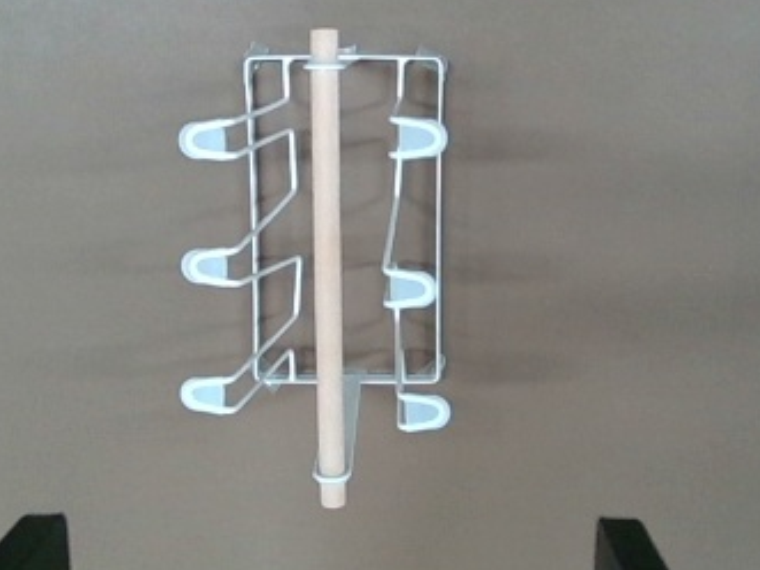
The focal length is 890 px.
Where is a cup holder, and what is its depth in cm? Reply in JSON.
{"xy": [320, 247], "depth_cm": 44.6}
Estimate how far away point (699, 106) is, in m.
0.603
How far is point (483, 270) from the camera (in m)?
0.629
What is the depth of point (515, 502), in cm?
66.4
